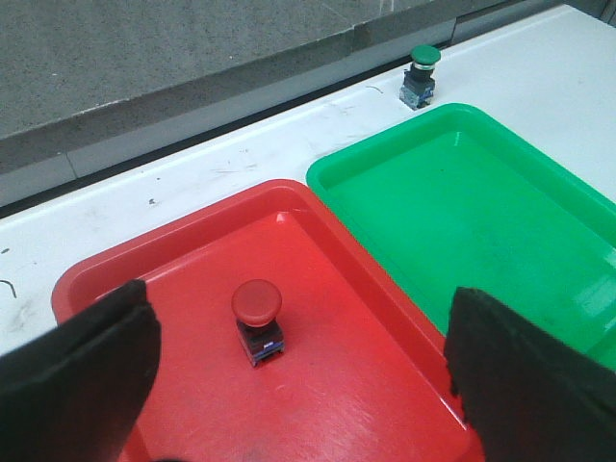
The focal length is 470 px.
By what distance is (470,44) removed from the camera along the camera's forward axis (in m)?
0.77

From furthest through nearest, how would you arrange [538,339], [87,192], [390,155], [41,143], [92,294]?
1. [390,155]
2. [87,192]
3. [41,143]
4. [92,294]
5. [538,339]

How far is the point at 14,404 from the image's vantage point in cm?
6.2

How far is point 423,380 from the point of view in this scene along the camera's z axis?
0.39 meters

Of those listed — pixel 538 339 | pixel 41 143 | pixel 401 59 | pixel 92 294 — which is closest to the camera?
pixel 538 339

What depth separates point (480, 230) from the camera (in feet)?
1.65

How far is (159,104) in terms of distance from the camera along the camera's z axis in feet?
1.67

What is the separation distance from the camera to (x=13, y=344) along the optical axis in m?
0.40

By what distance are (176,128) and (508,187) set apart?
15.48 inches

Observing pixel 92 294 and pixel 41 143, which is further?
pixel 41 143

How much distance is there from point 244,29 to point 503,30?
0.47 meters

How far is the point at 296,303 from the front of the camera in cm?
43.4

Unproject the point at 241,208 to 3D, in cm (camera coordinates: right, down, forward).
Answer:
(-6.9, -0.1, 48.3)

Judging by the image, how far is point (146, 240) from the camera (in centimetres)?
44.4

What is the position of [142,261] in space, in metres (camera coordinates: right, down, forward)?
(-0.156, 0.049, 0.446)

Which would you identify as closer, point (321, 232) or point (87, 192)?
point (321, 232)

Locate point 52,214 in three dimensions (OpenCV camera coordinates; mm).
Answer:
(-270, 5, 502)

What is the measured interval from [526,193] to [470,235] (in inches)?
3.95

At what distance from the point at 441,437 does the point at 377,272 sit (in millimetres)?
138

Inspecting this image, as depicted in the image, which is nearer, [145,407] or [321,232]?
[145,407]

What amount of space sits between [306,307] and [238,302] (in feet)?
0.33

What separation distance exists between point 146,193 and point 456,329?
474 mm

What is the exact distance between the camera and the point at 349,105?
2.132 feet
